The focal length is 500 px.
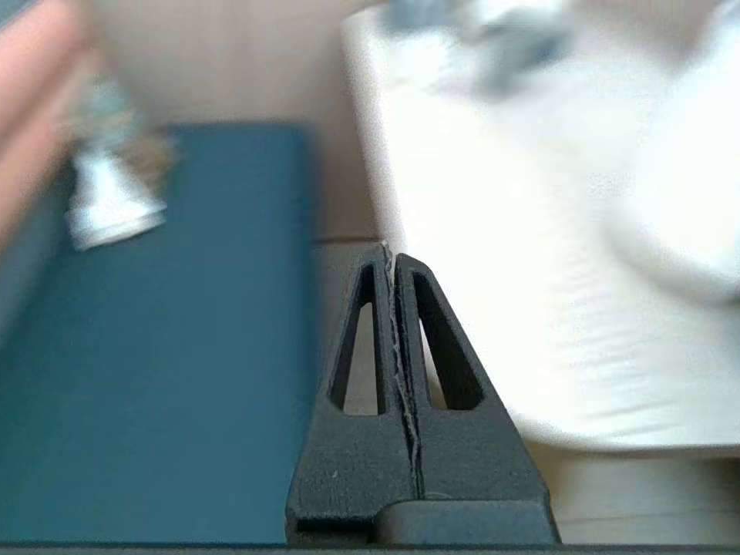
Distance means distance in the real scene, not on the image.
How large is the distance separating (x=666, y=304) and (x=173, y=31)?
4.067 feet

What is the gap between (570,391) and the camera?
40.3cm

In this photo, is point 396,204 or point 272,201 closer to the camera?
point 396,204

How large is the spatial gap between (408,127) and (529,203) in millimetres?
218

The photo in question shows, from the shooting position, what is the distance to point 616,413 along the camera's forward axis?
0.390m

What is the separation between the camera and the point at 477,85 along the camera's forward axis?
33.39 inches

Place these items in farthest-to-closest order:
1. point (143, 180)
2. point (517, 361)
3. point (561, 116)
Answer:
point (143, 180), point (561, 116), point (517, 361)

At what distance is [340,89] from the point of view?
4.606 ft

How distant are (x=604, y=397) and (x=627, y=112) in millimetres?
553

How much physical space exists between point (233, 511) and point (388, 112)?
0.581 m

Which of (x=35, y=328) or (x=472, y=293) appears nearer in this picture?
(x=472, y=293)

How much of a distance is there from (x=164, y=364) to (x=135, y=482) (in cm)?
18.6

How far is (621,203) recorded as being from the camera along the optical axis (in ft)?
1.990

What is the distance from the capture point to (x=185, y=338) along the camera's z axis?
0.784 m

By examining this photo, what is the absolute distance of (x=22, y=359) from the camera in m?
0.738

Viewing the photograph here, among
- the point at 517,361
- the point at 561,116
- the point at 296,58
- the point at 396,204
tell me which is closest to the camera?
the point at 517,361

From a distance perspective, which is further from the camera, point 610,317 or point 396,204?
point 396,204

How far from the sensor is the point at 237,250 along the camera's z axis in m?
0.948

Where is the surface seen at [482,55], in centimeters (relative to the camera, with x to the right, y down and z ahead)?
(20.4, -40.5, 94.2)

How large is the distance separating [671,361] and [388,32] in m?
0.851

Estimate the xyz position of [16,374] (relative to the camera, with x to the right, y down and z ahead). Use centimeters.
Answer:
(-52.5, 14.4, 71.8)

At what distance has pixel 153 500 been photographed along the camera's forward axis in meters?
0.594

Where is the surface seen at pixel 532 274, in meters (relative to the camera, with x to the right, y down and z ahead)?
(0.156, -0.003, 0.503)
